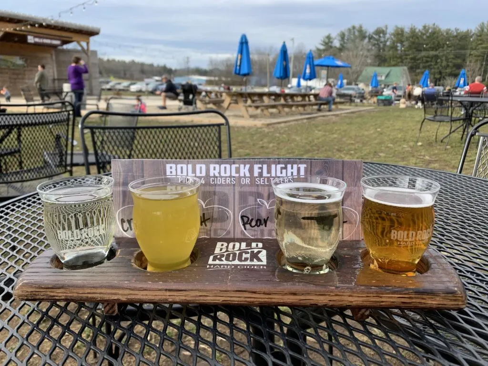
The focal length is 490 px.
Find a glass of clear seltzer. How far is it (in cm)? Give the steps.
Location: (79, 219)
Endpoints: (75, 177), (83, 267)
Size in pixels = √((83 − 75)² + (267 − 177)²) = 90 px
Real size ≈ 8.7 cm
Distance from the camera = focal length × real size / size in pixels = 490 × 8.7 / 90 = 47.4 cm
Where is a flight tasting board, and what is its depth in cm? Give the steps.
Location: (240, 251)
Endpoints: (45, 251), (455, 271)
Size in pixels = √((455 − 45)² + (271 − 251)²) = 410 px
Real size ≈ 39.0 cm
Distance from the camera = focal length × real size / size in pixels = 490 × 39.0 / 410 = 46.6 cm
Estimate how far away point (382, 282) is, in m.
0.442
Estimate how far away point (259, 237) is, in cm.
54.4
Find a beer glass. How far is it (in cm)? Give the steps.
Location: (397, 220)
Endpoints: (394, 272), (400, 176)
Size in pixels = √((400 − 394)² + (272 − 176)²) = 96 px
Real size ≈ 9.0 cm
Distance from the camera = focal length × real size / size in pixels = 490 × 9.0 / 96 = 45.9 cm
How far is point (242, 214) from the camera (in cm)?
54.5
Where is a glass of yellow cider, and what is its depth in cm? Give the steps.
Location: (166, 220)
Endpoints: (165, 176), (167, 269)
Size in pixels = √((167 − 165)² + (269 − 176)²) = 93 px
Real size ≈ 8.7 cm
Distance from the camera = focal length × real size / size in pixels = 490 × 8.7 / 93 = 45.8 cm
